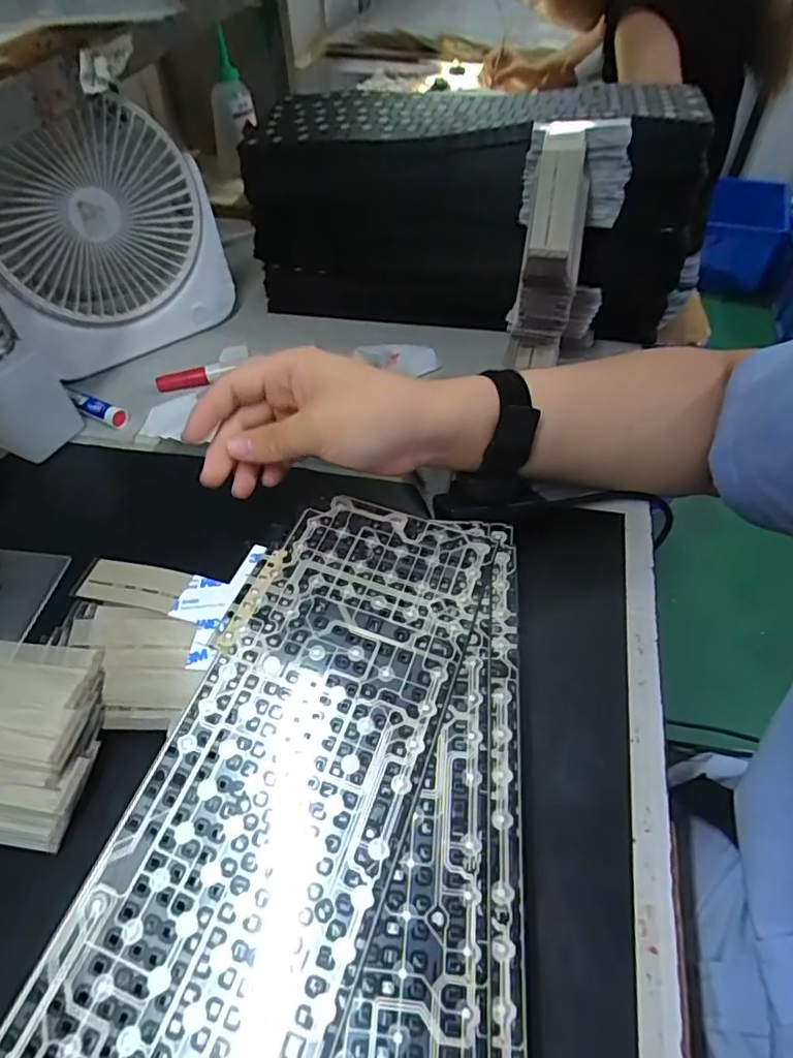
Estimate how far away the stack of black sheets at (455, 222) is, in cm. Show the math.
Opposite edges: (242, 180), (706, 171)
Real size: about 41.4 cm
Size in the image = sqrt((706 - 242)^2 + (180 - 171)^2) = 464 px
Focal length: about 580 px
Depth = focal length * real size / size in the image = 580 * 41.4 / 464 = 51.8 cm
